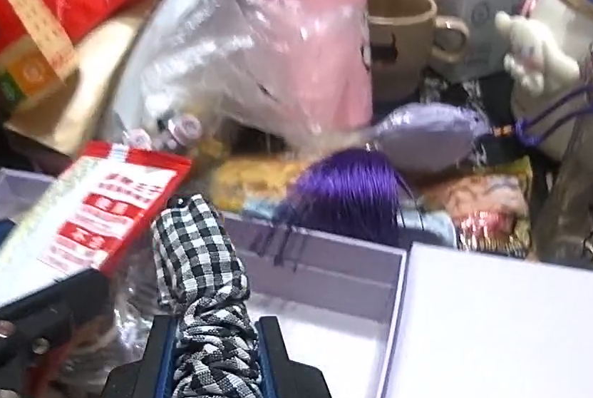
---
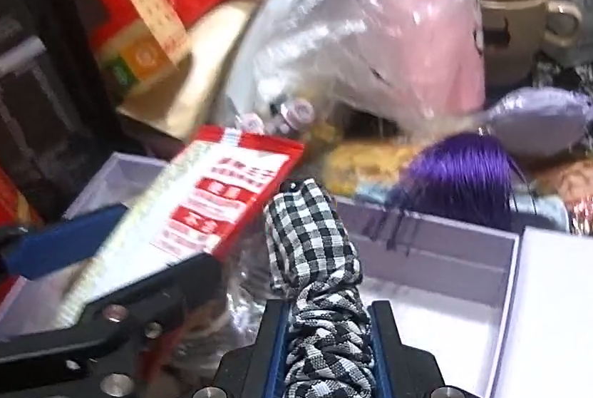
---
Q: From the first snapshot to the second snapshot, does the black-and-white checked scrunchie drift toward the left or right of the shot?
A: right
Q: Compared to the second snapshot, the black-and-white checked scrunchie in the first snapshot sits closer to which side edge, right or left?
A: left
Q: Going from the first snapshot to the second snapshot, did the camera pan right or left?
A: left
